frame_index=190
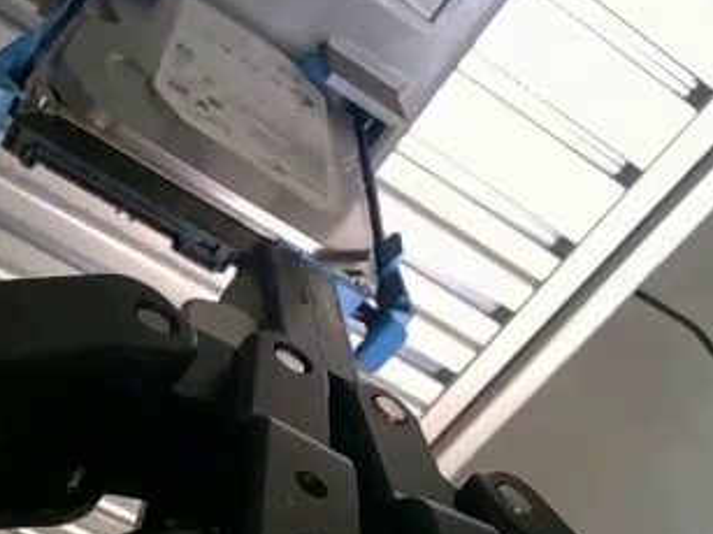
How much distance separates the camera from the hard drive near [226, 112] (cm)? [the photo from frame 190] Somewhere near 25.5 centimetres.
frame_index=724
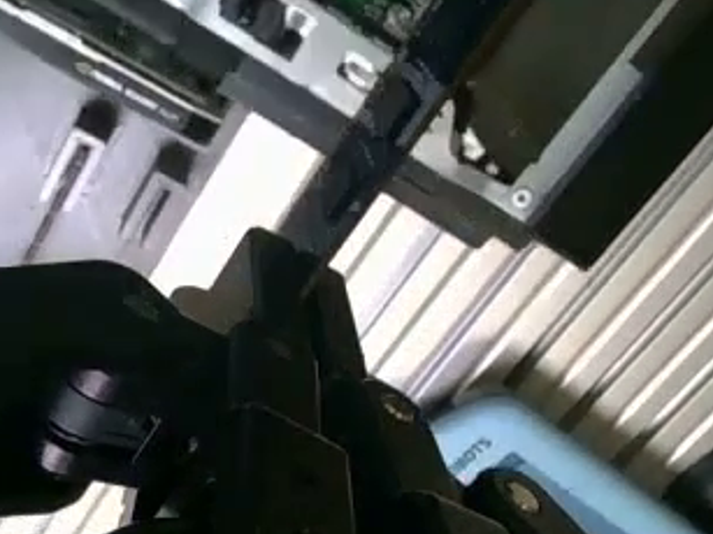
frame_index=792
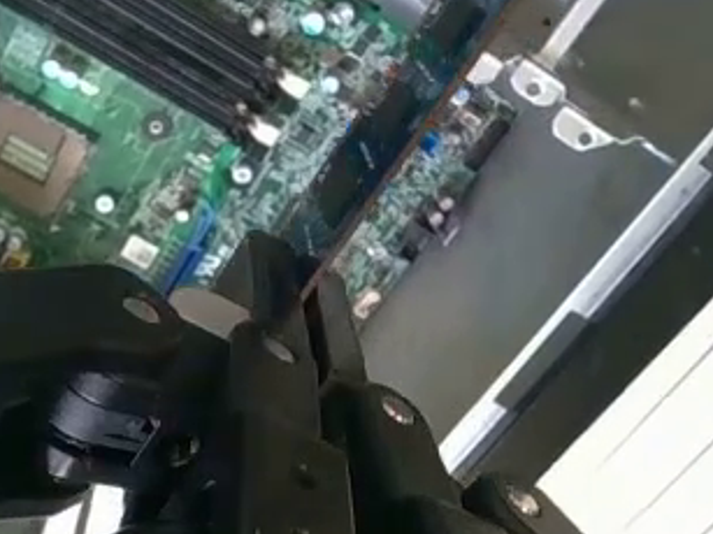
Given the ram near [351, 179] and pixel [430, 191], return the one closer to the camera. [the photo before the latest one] The ram near [351, 179] is nearer.
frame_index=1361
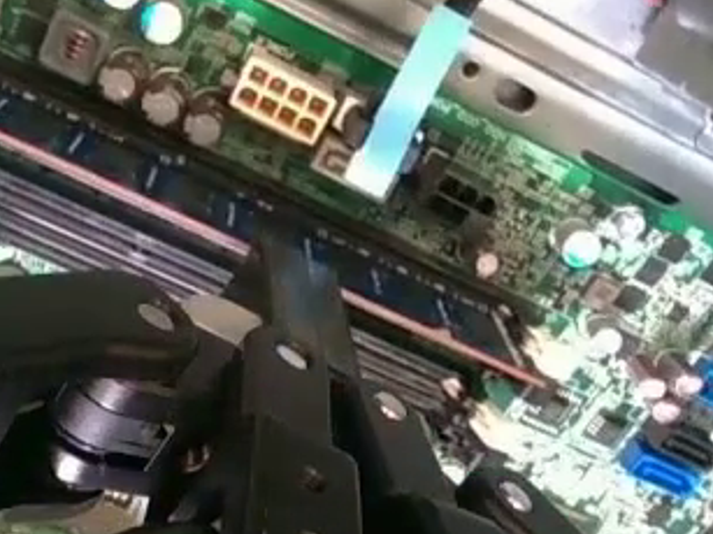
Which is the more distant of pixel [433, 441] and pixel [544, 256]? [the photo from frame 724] Pixel [544, 256] is more distant.
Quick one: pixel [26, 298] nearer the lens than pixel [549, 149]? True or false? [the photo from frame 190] True
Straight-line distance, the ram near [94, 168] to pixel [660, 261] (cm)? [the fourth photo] Just about 12.4 centimetres.
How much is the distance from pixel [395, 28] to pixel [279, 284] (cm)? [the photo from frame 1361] The distance is about 7.5 centimetres.
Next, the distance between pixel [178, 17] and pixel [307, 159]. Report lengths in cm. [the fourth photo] It's about 3.9 centimetres.
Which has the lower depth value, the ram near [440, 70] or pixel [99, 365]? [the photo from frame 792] Pixel [99, 365] is closest.
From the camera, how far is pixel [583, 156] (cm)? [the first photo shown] Its depth is about 38.9 centimetres.
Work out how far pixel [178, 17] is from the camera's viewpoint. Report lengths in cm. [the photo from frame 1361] 17.0 centimetres.
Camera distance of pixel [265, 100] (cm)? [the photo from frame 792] Maybe 34.8 centimetres.
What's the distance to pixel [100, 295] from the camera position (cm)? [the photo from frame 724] I'd say 11.0 centimetres.
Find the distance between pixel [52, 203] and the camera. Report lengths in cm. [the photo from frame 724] Maybe 38.1 centimetres.
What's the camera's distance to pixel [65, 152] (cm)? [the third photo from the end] It's 35.7 centimetres away.
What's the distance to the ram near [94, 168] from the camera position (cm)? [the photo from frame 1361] About 16.2 centimetres.
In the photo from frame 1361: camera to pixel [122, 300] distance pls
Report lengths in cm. 10.8 centimetres, roughly.
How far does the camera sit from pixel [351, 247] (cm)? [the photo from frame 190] Estimated at 24.1 centimetres.
